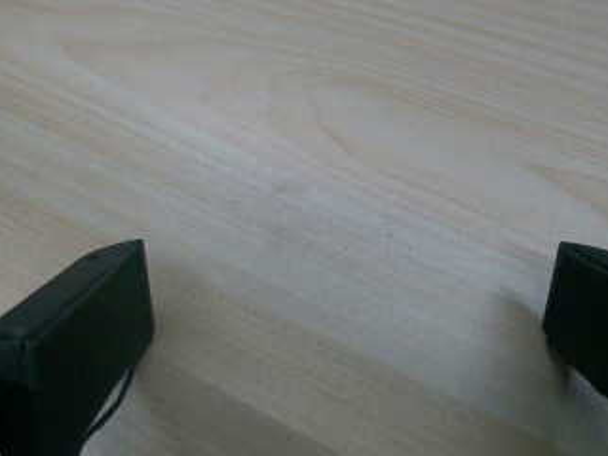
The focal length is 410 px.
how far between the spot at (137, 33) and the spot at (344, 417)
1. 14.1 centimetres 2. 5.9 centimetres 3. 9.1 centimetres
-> 1.
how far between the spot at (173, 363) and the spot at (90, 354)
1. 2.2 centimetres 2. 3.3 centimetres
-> 2.
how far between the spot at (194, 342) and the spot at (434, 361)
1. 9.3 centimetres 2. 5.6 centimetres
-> 2.
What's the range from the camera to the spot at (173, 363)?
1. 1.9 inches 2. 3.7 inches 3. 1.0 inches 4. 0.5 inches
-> 2.
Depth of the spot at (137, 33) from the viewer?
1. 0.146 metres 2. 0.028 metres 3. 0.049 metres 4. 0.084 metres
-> 1.
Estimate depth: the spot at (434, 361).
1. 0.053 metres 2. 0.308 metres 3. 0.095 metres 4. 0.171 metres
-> 3.
